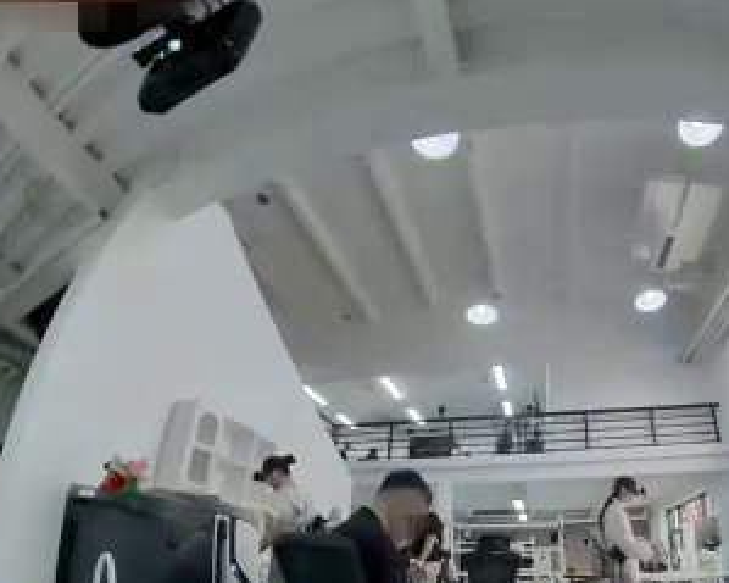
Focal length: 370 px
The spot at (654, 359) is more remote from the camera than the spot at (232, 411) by 2.40 metres.
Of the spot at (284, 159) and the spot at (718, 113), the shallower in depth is the spot at (718, 113).
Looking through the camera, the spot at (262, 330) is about 3.84 metres away.
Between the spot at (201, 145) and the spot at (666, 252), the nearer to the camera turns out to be the spot at (201, 145).
